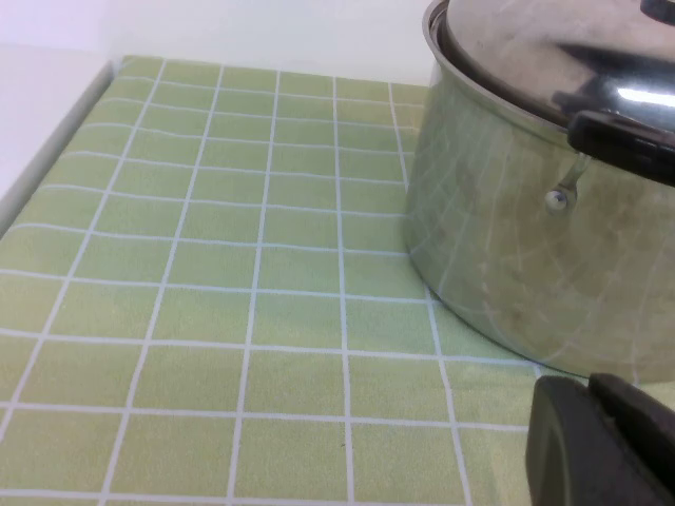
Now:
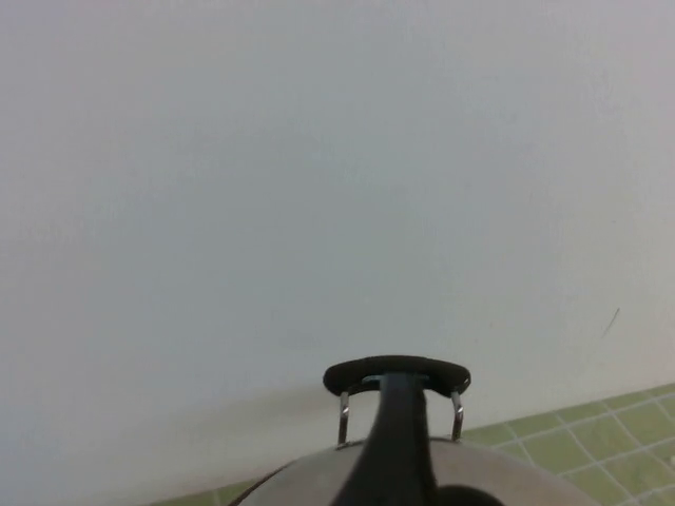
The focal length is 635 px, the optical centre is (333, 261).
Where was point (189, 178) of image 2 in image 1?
out of view
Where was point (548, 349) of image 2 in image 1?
out of view
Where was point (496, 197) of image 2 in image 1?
out of view
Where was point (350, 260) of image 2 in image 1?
out of view
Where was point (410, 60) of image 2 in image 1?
out of view
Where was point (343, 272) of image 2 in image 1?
out of view
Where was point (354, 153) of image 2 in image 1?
out of view
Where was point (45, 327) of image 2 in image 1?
out of view
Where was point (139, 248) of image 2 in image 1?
out of view
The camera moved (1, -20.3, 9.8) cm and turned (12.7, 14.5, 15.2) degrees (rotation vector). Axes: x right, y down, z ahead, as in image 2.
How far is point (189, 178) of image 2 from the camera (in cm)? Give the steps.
Match in image 1: out of view, so can't triangulate
Estimated depth ~ 35.4 cm
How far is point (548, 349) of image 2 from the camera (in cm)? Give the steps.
Match in image 1: out of view, so can't triangulate
Estimated depth ~ 53.8 cm
